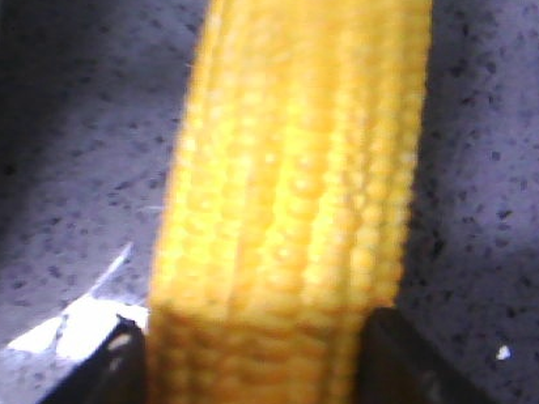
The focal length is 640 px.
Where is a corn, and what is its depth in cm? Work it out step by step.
Position in the image: (280, 242)
Edge pixels: (169, 184), (408, 215)
Size in pixels = sqrt((408 - 169)^2 + (215 - 184)^2) = 241 px
Physical size: about 4.7 cm
Distance = focal length * physical size / size in pixels = 640 * 4.7 / 241 = 12.5 cm
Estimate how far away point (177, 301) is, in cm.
11.8
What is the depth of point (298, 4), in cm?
12.0
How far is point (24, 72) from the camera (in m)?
0.18
